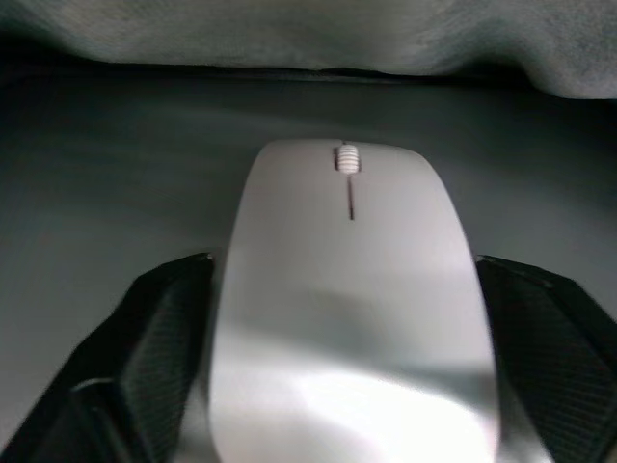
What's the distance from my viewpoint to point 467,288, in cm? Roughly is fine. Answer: 8
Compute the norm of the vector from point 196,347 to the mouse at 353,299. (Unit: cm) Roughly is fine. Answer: 4
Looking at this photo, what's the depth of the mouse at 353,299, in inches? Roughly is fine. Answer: 3
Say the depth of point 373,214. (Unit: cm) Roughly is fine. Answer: 9
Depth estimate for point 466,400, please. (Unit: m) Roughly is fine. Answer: 0.07
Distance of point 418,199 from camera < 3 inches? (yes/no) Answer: no
